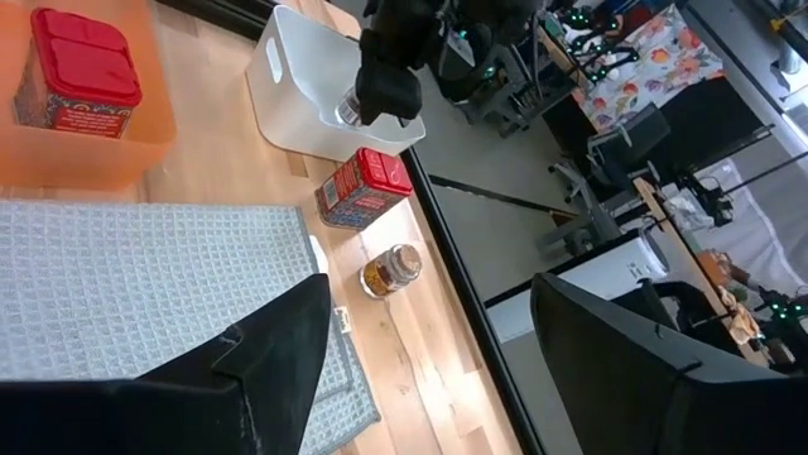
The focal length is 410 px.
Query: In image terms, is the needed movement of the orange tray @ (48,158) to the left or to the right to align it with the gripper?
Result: right
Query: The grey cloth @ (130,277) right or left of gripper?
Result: left
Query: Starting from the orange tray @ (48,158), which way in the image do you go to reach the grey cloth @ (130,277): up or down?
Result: down
